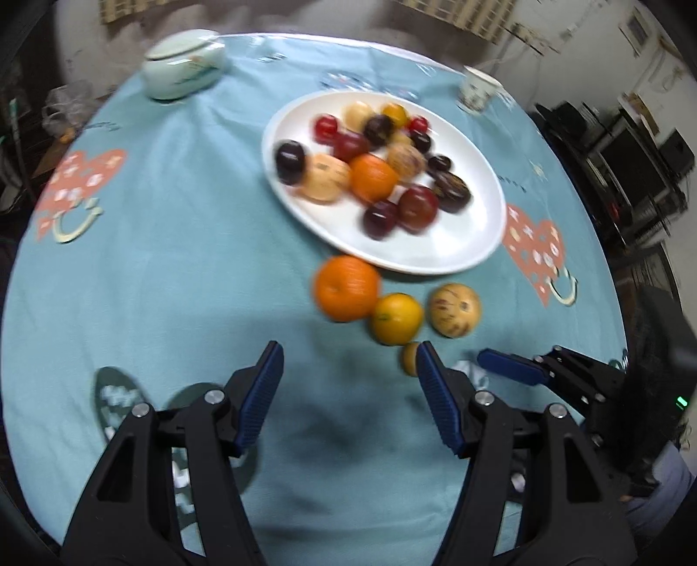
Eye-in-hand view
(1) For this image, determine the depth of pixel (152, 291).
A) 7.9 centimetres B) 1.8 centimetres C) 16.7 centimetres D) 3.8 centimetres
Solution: C)
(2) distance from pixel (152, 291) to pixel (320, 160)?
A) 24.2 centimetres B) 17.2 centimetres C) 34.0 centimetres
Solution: B)
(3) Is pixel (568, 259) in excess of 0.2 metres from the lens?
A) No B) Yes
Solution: B)
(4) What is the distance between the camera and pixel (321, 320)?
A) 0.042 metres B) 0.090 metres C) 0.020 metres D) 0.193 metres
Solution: D)
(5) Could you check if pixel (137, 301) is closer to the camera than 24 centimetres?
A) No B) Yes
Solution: B)
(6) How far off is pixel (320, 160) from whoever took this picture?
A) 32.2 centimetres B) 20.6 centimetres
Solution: B)
